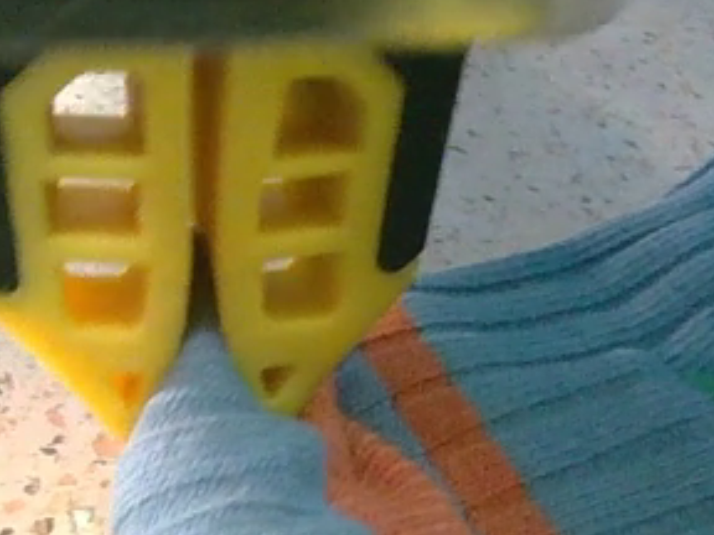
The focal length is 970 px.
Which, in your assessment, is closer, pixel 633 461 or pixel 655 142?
pixel 633 461

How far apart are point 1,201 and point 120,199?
0.01 metres

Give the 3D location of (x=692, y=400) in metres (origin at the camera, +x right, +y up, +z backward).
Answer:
(0.055, -0.022, -0.162)

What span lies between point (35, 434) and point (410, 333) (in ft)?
0.21

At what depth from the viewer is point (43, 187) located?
0.10m

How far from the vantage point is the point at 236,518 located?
108 mm

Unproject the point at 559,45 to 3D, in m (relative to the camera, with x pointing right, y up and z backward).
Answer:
(0.053, 0.059, -0.265)

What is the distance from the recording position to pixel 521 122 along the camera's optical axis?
23.6 centimetres

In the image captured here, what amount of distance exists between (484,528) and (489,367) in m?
0.03

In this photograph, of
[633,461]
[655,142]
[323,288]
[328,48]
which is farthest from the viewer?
[655,142]

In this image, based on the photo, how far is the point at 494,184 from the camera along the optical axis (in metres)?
0.22

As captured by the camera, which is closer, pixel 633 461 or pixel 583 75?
pixel 633 461

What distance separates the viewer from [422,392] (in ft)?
0.52

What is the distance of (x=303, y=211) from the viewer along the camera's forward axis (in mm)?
117

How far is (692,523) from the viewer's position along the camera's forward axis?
0.473 feet

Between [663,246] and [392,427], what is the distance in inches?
2.92

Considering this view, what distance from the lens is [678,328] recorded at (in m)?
0.18

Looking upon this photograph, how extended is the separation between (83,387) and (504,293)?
87mm

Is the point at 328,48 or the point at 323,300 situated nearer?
the point at 328,48

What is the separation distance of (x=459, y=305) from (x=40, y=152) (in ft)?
0.31

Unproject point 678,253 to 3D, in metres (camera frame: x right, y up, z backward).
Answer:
(0.062, 0.002, -0.193)

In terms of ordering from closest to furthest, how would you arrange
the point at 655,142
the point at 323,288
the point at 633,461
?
1. the point at 323,288
2. the point at 633,461
3. the point at 655,142

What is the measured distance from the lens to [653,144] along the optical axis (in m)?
0.23
